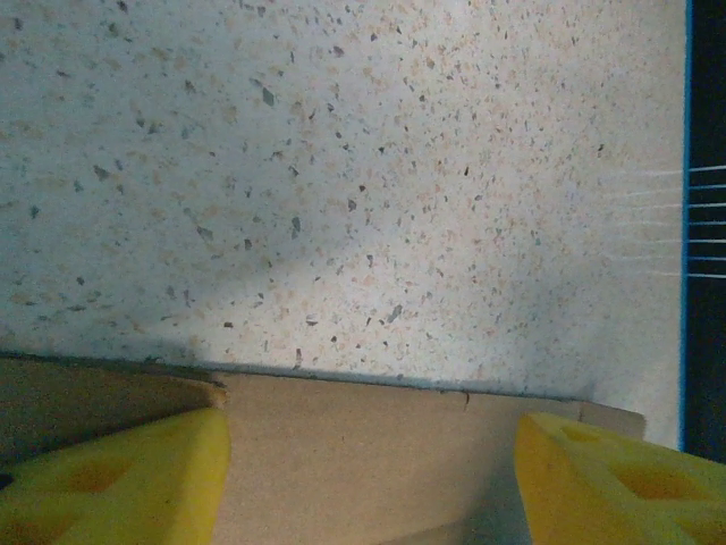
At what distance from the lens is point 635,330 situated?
327mm

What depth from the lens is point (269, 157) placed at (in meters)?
0.108

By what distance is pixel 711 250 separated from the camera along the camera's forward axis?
450mm

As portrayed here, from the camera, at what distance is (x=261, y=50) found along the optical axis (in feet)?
0.342

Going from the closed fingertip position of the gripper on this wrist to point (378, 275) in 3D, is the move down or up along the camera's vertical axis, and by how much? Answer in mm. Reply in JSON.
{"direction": "up", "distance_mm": 33}

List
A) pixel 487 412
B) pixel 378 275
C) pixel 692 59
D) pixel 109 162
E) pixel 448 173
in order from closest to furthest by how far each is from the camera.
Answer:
pixel 109 162
pixel 378 275
pixel 448 173
pixel 487 412
pixel 692 59

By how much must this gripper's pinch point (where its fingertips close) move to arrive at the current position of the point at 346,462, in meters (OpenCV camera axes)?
(-0.006, 0.022, 0.036)

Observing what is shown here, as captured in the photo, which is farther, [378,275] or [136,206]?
[378,275]

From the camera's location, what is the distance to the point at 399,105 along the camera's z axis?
0.138 m

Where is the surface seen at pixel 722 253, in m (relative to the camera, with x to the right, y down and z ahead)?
(0.366, -0.018, 0.445)

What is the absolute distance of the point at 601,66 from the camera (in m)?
0.251

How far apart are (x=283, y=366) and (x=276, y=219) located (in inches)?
1.47

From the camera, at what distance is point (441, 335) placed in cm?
16.0

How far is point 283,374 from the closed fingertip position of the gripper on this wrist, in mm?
31

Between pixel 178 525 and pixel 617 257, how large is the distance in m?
0.296

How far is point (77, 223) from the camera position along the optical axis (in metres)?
0.081

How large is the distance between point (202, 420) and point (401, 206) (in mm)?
87

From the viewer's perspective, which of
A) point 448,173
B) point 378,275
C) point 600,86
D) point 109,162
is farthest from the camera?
point 600,86

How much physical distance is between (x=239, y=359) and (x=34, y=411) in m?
0.041

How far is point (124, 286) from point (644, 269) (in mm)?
360

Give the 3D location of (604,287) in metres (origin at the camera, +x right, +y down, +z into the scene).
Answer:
(0.151, 0.010, 0.274)

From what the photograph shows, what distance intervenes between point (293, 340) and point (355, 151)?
0.056 m

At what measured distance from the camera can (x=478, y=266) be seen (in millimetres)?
174

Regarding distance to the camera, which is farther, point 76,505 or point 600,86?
point 600,86

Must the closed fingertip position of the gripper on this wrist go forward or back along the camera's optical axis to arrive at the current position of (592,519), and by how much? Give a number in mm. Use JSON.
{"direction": "back", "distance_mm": 32}

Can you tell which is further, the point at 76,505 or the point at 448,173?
the point at 448,173

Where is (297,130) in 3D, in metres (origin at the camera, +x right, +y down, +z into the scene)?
(-0.017, -0.036, 0.113)
